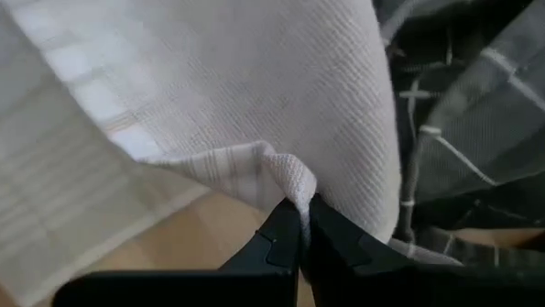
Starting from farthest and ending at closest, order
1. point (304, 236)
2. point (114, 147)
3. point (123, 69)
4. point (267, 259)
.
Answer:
point (114, 147), point (123, 69), point (304, 236), point (267, 259)

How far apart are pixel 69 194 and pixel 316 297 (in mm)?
172

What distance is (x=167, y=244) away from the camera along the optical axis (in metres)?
0.195

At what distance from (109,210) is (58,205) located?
31 mm

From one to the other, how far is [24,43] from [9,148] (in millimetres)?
61

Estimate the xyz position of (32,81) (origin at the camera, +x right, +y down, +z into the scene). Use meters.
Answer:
(-0.137, -0.041, 0.169)

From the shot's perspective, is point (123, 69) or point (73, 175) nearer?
point (123, 69)

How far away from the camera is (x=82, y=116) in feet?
0.574

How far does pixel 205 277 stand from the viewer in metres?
0.034

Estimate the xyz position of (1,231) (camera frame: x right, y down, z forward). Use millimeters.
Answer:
(-170, 49, 185)

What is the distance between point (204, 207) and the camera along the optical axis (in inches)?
7.56

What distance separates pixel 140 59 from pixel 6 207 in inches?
5.11

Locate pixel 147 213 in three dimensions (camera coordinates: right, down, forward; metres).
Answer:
(-0.080, 0.038, 0.190)

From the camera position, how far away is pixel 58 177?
0.593 ft

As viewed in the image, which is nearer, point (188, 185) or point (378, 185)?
point (378, 185)

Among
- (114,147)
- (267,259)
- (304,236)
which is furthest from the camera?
(114,147)

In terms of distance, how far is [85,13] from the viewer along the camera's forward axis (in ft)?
0.510

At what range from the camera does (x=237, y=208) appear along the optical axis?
0.636ft

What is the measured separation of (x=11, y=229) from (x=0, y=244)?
0.013 metres

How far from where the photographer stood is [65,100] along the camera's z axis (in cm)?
17.2

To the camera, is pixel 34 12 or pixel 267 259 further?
pixel 34 12

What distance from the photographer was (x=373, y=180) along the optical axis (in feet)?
0.327

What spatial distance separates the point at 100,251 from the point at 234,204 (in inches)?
3.68
